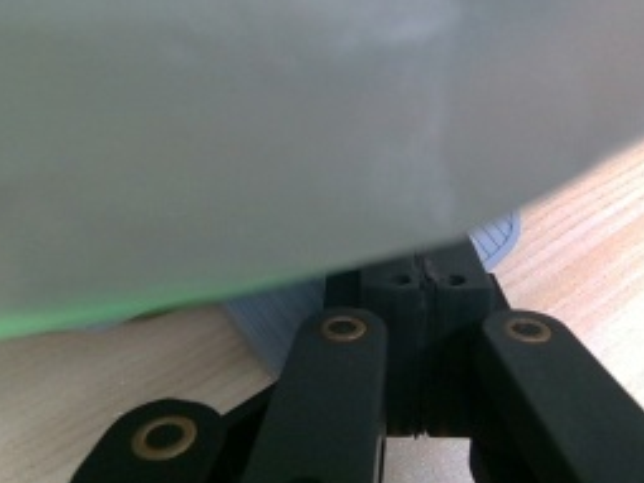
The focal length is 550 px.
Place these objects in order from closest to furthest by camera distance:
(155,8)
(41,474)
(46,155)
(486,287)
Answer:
(486,287)
(41,474)
(46,155)
(155,8)

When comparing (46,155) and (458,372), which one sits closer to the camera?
(458,372)

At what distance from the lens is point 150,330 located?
0.371ft

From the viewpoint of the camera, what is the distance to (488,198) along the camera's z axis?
0.14 metres

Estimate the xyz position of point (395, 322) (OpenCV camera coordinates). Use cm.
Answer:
(1.1, 1.2, 8.1)

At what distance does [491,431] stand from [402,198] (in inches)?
2.92

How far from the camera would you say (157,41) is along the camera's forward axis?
0.486 feet

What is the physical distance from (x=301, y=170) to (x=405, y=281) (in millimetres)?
59

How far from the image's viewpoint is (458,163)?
0.15m

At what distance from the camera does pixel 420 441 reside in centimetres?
10.8

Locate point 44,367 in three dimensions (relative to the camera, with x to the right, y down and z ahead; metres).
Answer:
(-0.054, 0.024, 0.111)

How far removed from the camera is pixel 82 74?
0.14 meters

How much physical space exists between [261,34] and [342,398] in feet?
0.40

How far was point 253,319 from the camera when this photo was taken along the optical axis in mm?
100

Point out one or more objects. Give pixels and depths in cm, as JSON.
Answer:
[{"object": "white bag", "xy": [200, 104], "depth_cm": 13.9}]

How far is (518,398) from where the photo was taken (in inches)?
2.38

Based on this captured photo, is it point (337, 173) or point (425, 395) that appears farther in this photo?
point (337, 173)

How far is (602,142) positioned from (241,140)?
0.364 feet
